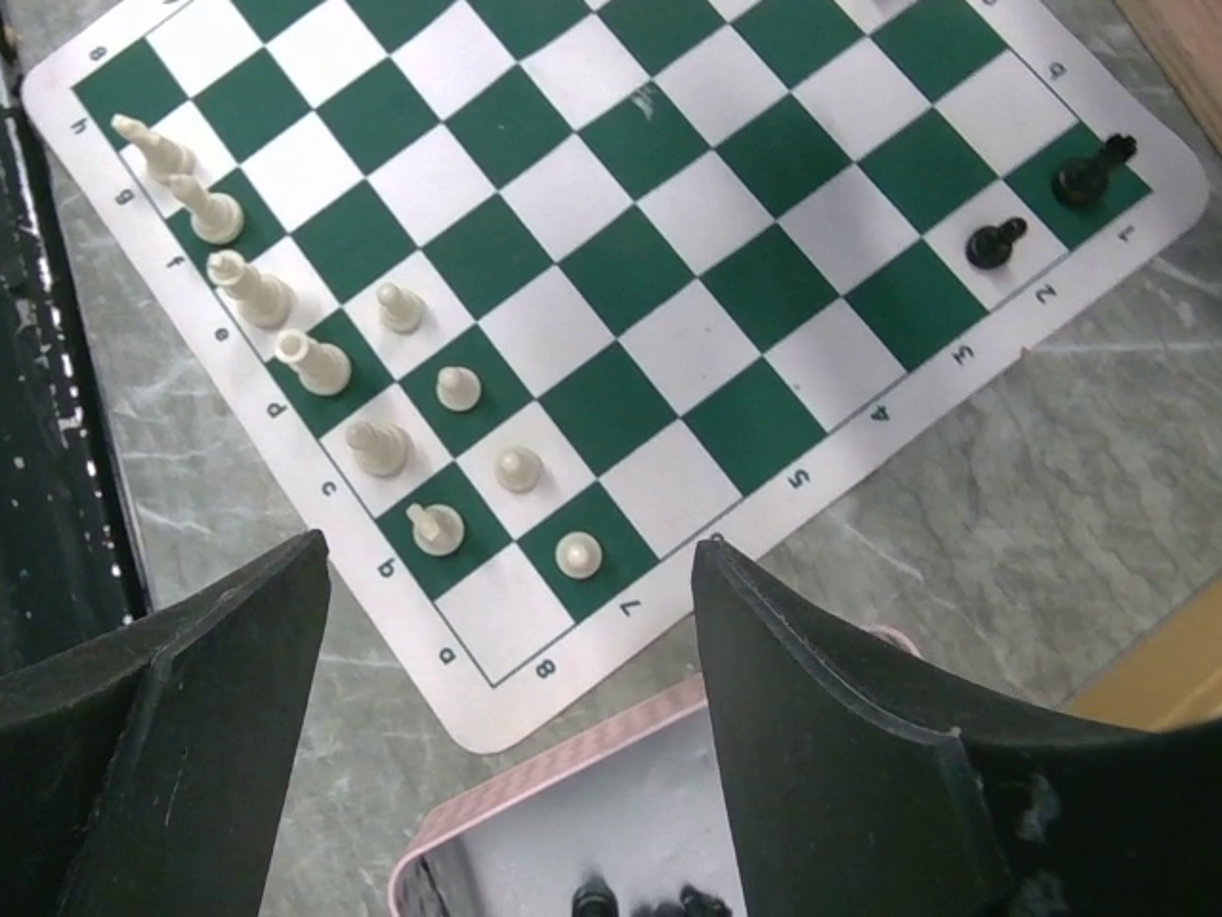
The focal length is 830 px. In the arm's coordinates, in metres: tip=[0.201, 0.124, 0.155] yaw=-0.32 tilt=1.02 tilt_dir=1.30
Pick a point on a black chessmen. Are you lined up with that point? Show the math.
Black chessmen: pixel (991, 239)
Spot straight below the gripper: (558, 568)
Gap right in the image ≈ 0.153 m
Gap up in the image ≈ 0.114 m
Image right, in the arm's axes = (cos(yaw), sin(yaw)) = (cos(-0.32), sin(-0.32)) = (0.949, -0.315)
Image up, in the arm's axes = (-sin(yaw), cos(yaw)) = (0.315, 0.949)
Move = gap right · image right + gap up · image up = 0.153 · (0.949, -0.315) + 0.114 · (0.315, 0.949) = (0.181, 0.060) m
Target = tip + move = (0.201, 0.124) + (0.181, 0.060) = (0.382, 0.184) m
Length of the move = √(0.181² + 0.060²) = 0.191 m
Lined up (within 0.02 m)? 0.191 ≥ 0.02, so no
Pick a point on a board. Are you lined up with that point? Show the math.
Board: pixel (673, 190)
Spot straight below the gripper: (558, 568)
Gap right in the image ≈ 0.043 m
Gap up in the image ≈ 0.141 m
Image right, in the arm's axes = (cos(yaw), sin(yaw)) = (cos(-0.32), sin(-0.32)) = (0.949, -0.315)
Image up, in the arm's axes = (-sin(yaw), cos(yaw)) = (0.315, 0.949)
Move = gap right · image right + gap up · image up = 0.043 · (0.949, -0.315) + 0.141 · (0.315, 0.949) = (0.085, 0.120) m
Target = tip + move = (0.201, 0.124) + (0.085, 0.120) = (0.286, 0.244) m
Length of the move = √(0.085² + 0.120²) = 0.147 m
Lined up (within 0.02 m)? 0.147 ≥ 0.02, so no
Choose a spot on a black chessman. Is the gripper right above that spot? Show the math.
Black chessman: pixel (1081, 176)
Spot straight below the gripper: (558, 568)
Gap right in the image ≈ 0.186 m
Gap up in the image ≈ 0.136 m
Image right, in the arm's axes = (cos(yaw), sin(yaw)) = (cos(-0.32), sin(-0.32)) = (0.949, -0.315)
Image up, in the arm's axes = (-sin(yaw), cos(yaw)) = (0.315, 0.949)
Move = gap right · image right + gap up · image up = 0.186 · (0.949, -0.315) + 0.136 · (0.315, 0.949) = (0.219, 0.070) m
Target = tip + move = (0.201, 0.124) + (0.219, 0.070) = (0.420, 0.194) m
Length of the move = √(0.219² + 0.070²) = 0.230 m
Lined up (within 0.02 m)? 0.230 ≥ 0.02, so no
